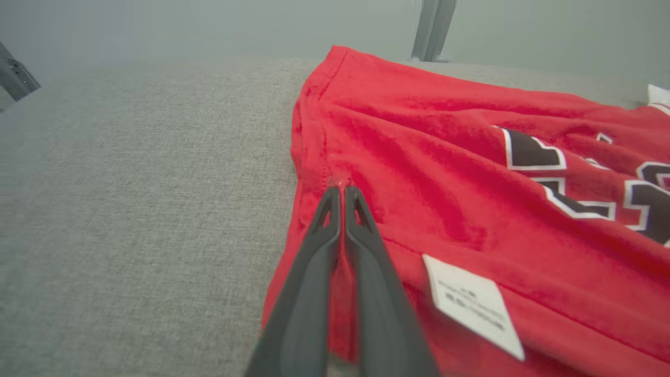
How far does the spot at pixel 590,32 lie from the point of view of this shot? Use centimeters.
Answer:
53.1
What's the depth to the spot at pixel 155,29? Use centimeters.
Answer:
52.6
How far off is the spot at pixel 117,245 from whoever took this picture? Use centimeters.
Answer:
12.6
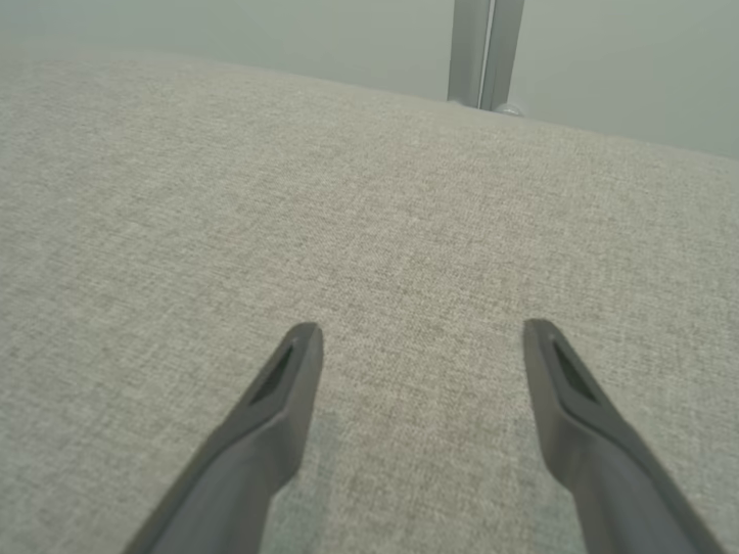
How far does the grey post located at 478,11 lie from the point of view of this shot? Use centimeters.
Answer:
54.0
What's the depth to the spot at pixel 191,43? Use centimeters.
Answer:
69.5
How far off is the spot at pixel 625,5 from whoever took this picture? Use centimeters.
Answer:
48.5
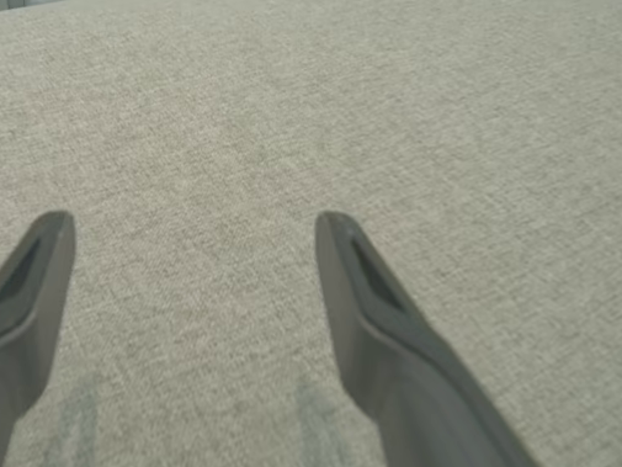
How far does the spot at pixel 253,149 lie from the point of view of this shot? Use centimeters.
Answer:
19.1
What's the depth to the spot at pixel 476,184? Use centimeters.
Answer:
19.6
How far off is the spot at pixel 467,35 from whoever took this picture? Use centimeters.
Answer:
27.8
